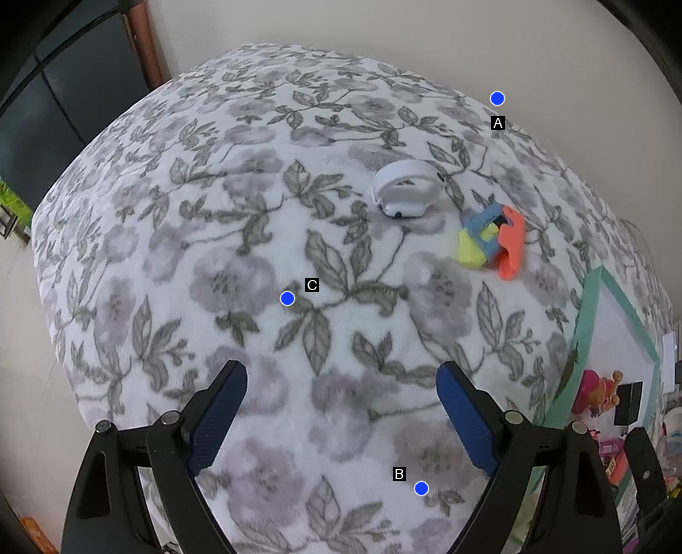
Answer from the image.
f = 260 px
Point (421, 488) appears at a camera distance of 0.15m.
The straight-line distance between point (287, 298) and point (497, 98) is 0.49m.
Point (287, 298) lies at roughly 0.19m from the camera.
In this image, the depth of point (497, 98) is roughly 0.31m.
